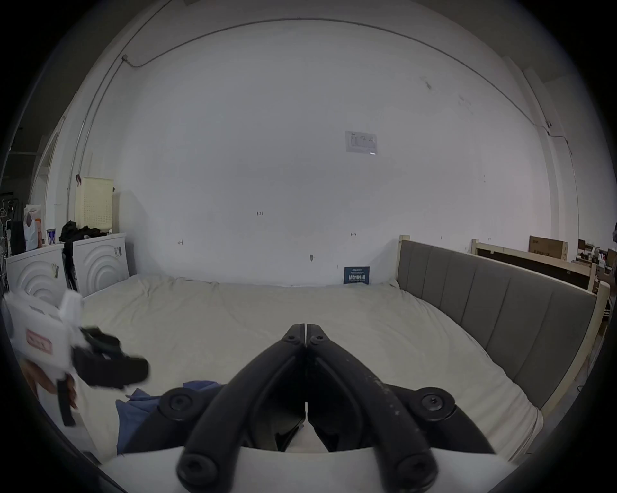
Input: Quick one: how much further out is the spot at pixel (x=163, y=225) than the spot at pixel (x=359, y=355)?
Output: about 25.8 in
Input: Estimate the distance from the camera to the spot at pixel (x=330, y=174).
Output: about 44.3 in
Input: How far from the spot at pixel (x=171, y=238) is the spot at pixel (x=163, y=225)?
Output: about 5.5 in
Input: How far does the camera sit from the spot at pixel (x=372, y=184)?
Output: about 44.8 in
